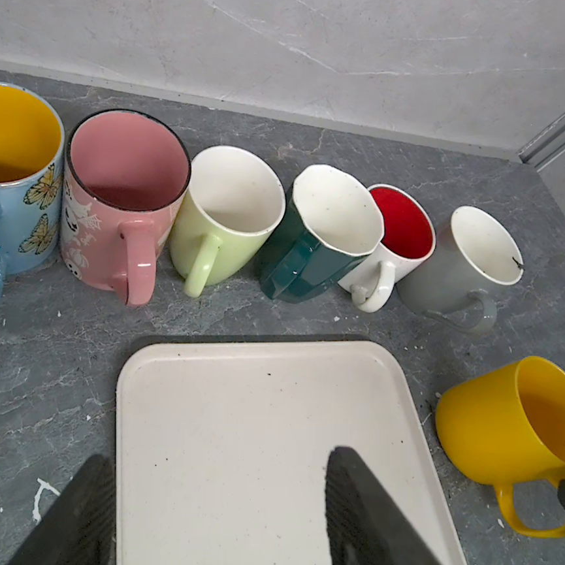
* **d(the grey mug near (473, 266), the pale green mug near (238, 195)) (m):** 0.222
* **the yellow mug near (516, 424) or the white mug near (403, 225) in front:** yellow mug
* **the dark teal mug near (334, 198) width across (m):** 0.069
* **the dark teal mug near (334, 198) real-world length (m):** 0.118
